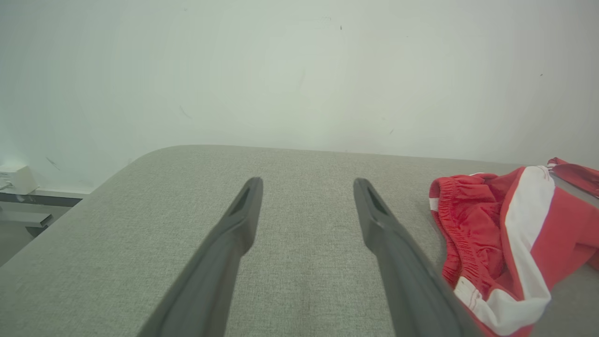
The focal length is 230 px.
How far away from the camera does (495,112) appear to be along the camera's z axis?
623mm

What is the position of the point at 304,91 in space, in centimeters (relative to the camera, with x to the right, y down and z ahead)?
(1.2, -22.8, 59.2)

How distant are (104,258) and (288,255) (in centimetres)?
18.9

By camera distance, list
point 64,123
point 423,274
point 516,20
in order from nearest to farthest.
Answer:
point 423,274, point 516,20, point 64,123

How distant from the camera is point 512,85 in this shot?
1.932 feet

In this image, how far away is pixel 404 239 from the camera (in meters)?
0.076

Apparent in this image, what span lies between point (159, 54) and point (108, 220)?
0.462 m

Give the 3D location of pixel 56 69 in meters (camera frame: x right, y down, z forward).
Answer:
(-0.637, -0.283, 0.546)

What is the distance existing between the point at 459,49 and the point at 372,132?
29.0 centimetres

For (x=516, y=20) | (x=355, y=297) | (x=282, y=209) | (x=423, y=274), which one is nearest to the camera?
(x=423, y=274)

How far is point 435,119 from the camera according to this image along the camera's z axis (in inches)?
24.87

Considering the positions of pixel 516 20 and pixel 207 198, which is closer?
pixel 207 198

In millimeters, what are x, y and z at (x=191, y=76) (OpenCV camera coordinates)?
(-276, -260, 568)

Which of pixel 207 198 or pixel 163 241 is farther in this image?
pixel 207 198

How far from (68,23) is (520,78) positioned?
1.166 m

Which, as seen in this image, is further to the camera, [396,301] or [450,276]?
[450,276]

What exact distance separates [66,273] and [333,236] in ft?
0.895

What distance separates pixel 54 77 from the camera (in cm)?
55.4

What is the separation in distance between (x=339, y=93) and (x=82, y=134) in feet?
2.460

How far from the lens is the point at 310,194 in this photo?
32.4 cm

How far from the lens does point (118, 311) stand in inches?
7.02

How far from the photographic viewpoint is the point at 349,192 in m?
0.333

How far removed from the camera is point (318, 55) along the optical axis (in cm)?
55.1
